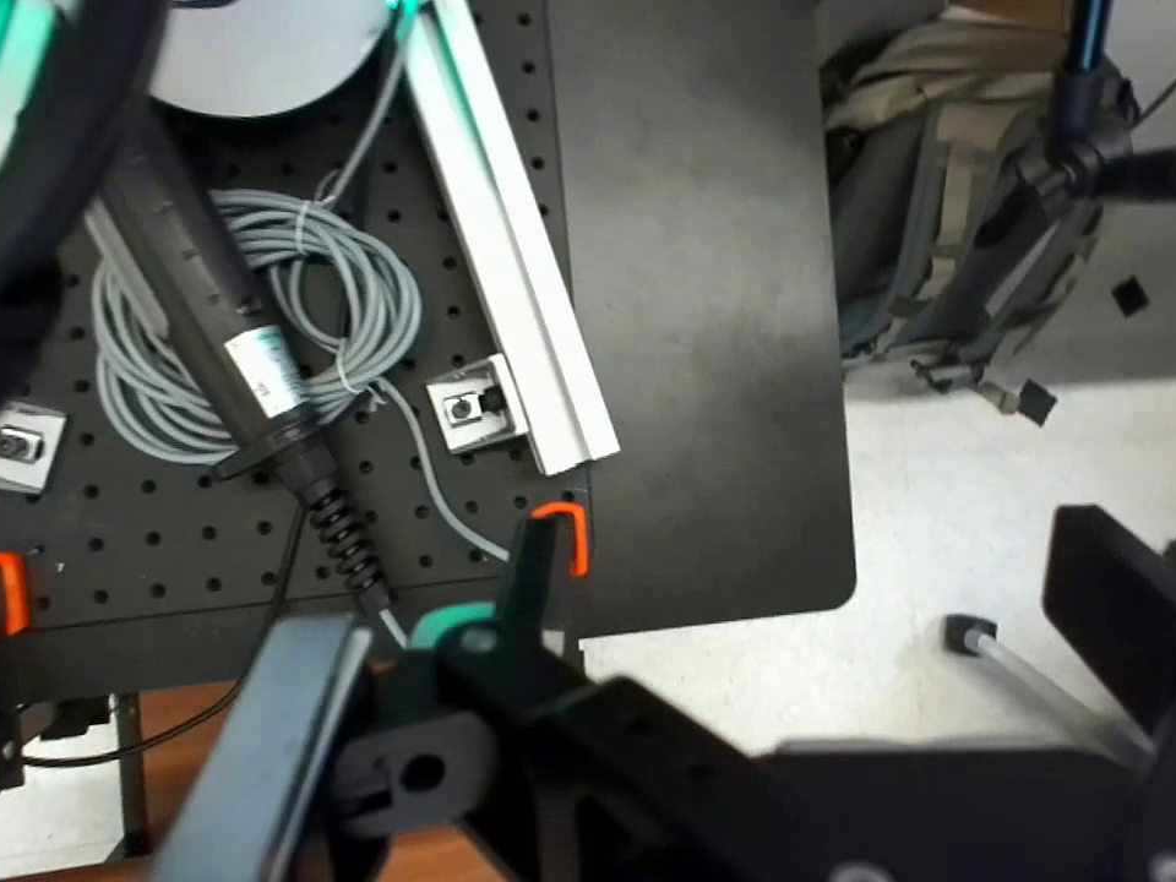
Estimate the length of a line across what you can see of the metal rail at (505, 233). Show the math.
Real span: about 4.0 cm
Edge pixels: (464, 247), (543, 221)
Span in the image = sqrt((543 - 464)^2 + (247 - 221)^2) = 83 px
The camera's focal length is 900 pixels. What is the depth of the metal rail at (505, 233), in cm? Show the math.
Depth = focal length * real span / span in the image = 900 * 4.0 / 83 = 43.4 cm
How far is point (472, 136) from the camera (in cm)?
43.4
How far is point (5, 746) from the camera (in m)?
0.401
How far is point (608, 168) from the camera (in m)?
0.491
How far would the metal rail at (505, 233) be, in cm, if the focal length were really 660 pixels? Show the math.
Depth = focal length * real span / span in the image = 660 * 4.0 / 83 = 31.8 cm
